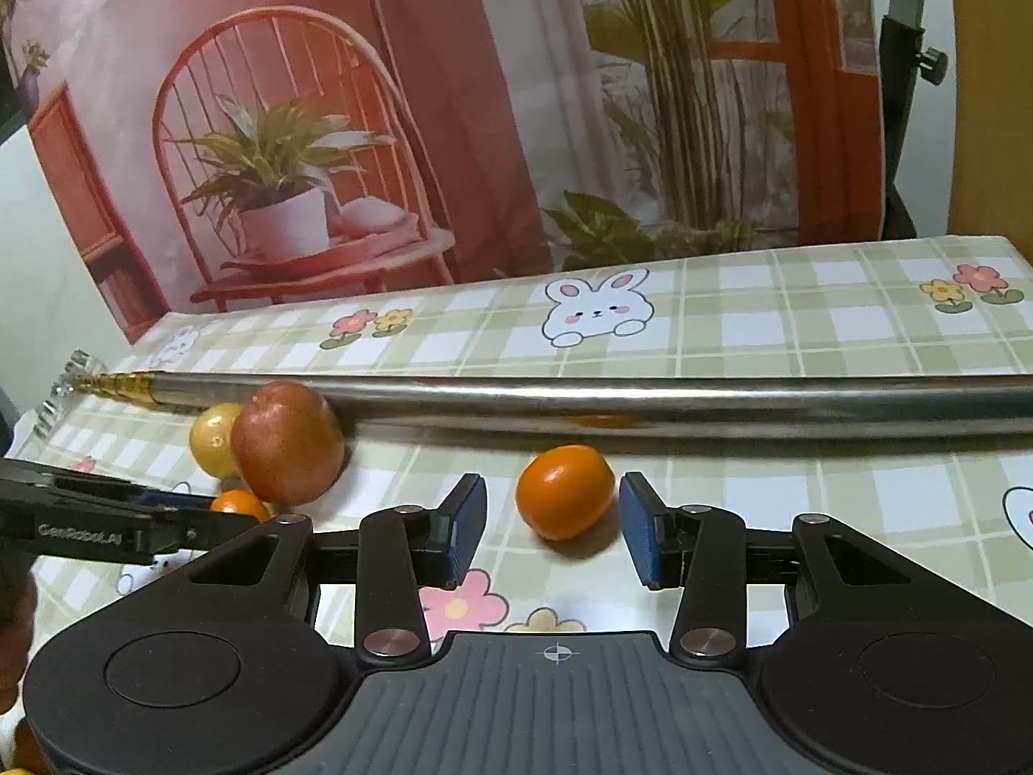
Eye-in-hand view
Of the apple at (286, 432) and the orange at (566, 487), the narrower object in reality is the orange.
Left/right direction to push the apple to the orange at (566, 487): right.
